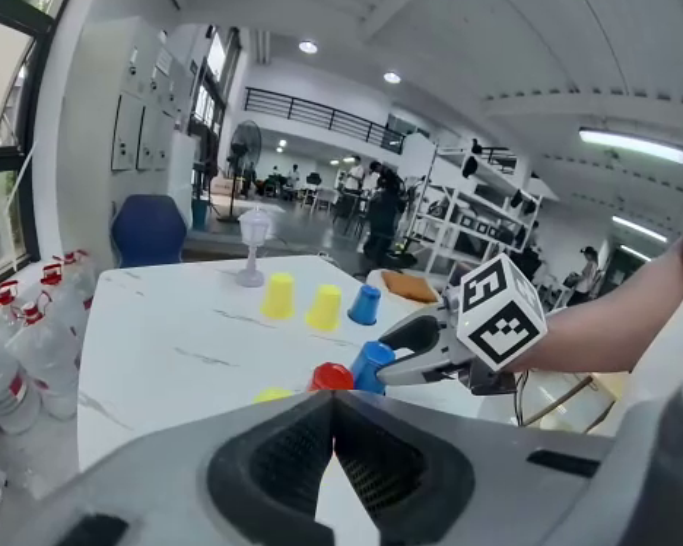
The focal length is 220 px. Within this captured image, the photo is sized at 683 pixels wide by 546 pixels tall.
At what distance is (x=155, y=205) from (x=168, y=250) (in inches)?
11.19

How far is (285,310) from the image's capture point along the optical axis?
0.44m

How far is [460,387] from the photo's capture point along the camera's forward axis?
1.212ft

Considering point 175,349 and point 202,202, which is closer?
point 175,349

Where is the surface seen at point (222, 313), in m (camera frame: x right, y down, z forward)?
(-0.235, 0.079, 0.397)

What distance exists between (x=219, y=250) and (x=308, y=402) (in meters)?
2.46

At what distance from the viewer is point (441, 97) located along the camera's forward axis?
2.41 metres

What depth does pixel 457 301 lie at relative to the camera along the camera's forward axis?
23.5 cm

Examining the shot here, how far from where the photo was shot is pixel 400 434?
2.54 inches

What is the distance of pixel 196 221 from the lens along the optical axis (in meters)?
2.51

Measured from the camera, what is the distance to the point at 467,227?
278.2 centimetres

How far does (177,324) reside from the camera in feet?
1.08

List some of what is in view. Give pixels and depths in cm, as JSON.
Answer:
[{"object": "cups", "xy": [330, 377], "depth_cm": 22.8}]

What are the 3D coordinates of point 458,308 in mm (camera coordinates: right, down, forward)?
(121, 36, 211)

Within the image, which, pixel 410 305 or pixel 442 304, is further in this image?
pixel 410 305

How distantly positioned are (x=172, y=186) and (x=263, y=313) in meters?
2.02

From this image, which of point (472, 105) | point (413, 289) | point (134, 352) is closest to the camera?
point (134, 352)

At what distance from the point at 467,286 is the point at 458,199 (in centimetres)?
290.3
